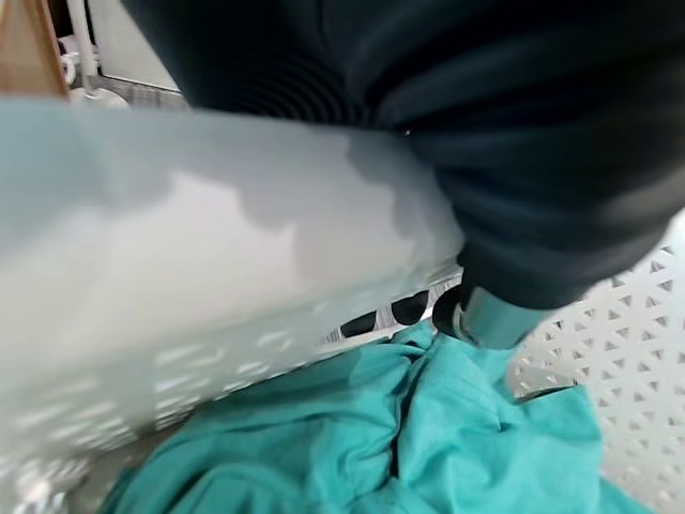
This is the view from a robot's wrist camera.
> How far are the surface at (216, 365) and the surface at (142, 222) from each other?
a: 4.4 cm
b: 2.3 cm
a
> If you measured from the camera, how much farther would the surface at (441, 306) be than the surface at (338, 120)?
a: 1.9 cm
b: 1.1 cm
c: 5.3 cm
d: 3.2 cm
d
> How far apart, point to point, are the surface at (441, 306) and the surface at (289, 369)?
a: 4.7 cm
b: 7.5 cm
b
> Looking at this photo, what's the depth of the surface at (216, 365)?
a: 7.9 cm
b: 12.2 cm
a
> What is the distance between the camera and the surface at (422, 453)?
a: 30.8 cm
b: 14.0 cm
b
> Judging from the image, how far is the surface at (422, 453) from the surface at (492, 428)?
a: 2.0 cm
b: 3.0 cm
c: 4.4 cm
c
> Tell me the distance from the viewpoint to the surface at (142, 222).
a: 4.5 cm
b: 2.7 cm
a
